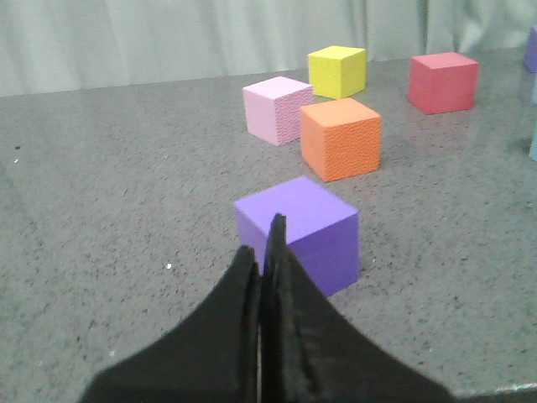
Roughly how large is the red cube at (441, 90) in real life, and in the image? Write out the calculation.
True span ≈ 8.0 cm
Opposite edges: (440, 112), (445, 52)
Span in pixels = sqrt((445 - 440)^2 + (112 - 52)^2) = 60 px
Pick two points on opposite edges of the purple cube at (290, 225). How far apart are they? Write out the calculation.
True span ≈ 8.8 cm
Opposite edges: (234, 203), (358, 253)
Span in pixels = sqrt((358 - 234)^2 + (253 - 203)^2) = 134 px
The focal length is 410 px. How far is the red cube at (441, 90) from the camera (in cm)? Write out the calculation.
Depth = focal length * true span / span in pixels = 410 * 8.0 / 60 = 54.7 cm
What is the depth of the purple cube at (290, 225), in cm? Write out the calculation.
Depth = focal length * true span / span in pixels = 410 * 8.8 / 134 = 26.9 cm
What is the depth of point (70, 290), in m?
0.30
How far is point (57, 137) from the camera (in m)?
0.57
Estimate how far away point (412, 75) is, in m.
0.56
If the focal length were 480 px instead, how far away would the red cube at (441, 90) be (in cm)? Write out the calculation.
Depth = focal length * true span / span in pixels = 480 * 8.0 / 60 = 64.0 cm
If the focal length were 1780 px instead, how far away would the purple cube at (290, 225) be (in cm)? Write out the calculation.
Depth = focal length * true span / span in pixels = 1780 * 8.8 / 134 = 116.9 cm
